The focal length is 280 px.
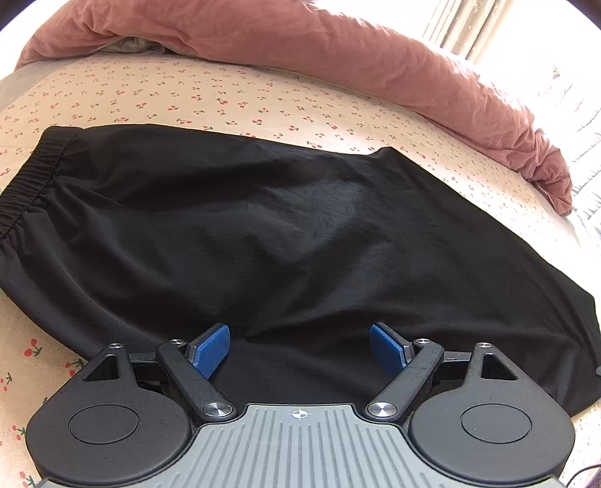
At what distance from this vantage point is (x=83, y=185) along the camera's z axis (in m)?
0.160

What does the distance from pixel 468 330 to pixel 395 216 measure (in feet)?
0.396

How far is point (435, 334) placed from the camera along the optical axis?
0.603 feet

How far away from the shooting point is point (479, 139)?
1.839 ft

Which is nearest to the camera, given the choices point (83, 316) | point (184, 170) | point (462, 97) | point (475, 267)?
point (83, 316)

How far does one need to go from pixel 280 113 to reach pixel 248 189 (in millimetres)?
185

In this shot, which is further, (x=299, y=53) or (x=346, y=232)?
(x=299, y=53)

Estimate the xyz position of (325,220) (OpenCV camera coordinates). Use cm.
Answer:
(1.8, -3.0, 21.3)

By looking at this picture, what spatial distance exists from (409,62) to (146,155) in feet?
1.684

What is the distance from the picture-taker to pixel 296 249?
189 millimetres

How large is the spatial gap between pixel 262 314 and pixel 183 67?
17.62 inches

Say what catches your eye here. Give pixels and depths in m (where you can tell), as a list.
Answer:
- cherry-print sheet [225,98]: 0.318 m
- elastic waistband [33,176]
- rolled pink duvet [375,63]: 0.418 m

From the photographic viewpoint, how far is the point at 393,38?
0.399m

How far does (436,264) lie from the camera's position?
223mm

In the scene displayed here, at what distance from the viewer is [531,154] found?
1.883 ft

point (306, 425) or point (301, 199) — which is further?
point (301, 199)

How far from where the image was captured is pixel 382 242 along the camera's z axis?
217 millimetres

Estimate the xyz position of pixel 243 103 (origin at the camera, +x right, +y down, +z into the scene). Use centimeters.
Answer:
(-7.7, -20.5, 32.3)
